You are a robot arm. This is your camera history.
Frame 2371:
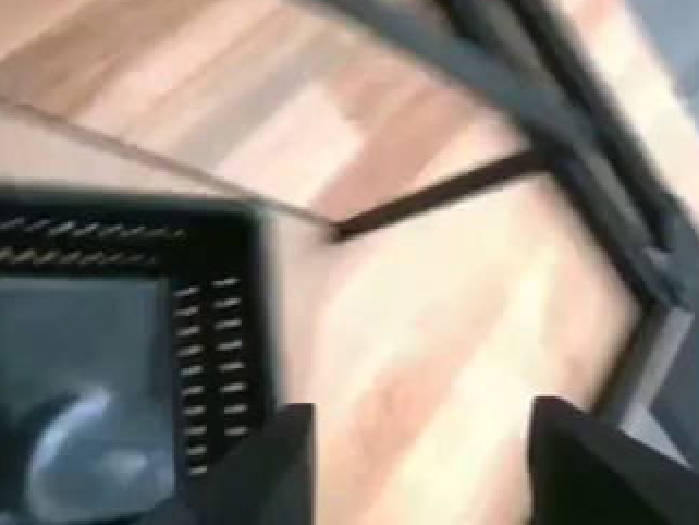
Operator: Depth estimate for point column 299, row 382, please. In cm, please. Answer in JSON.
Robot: {"answer_cm": 35.8}
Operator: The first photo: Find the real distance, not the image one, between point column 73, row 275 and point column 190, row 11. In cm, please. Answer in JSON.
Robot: {"answer_cm": 15.3}
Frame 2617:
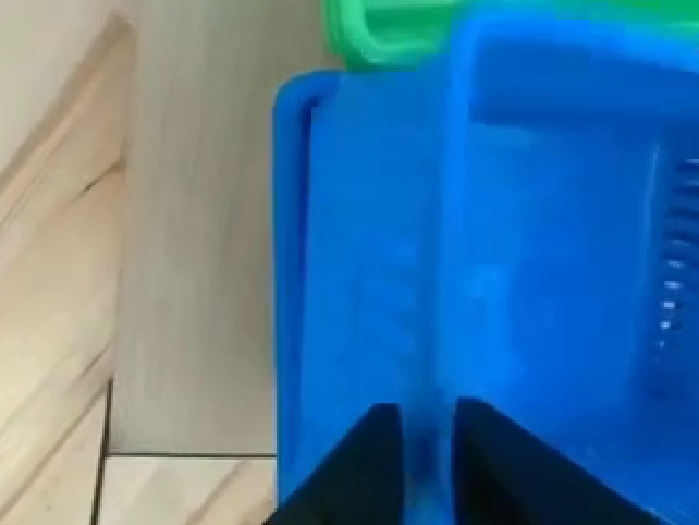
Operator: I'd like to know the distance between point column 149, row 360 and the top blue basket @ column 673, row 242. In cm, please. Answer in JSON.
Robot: {"answer_cm": 19.1}
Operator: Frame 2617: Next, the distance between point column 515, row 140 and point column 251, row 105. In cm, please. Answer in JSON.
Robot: {"answer_cm": 9.9}
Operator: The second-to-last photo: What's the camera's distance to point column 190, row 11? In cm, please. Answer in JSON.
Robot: {"answer_cm": 35.7}
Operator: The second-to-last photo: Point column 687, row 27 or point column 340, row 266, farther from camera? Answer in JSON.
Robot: {"answer": "point column 687, row 27"}
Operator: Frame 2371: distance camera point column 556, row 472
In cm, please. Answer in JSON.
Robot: {"answer_cm": 9.1}
